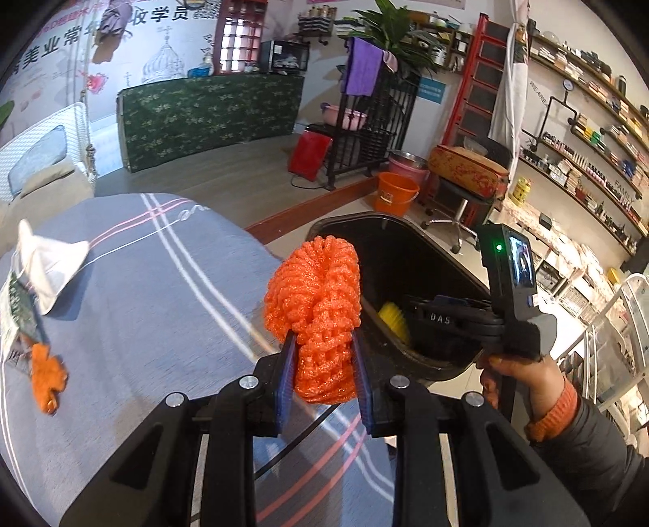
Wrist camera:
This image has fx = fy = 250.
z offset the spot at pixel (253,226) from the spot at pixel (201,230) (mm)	877
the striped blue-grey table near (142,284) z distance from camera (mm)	188
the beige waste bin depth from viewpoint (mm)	can't see any beige waste bin
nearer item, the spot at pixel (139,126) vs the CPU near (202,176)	not found
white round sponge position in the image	not in view
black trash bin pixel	(404,225)
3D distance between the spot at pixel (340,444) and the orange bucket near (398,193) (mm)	1578
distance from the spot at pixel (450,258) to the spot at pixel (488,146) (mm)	1614
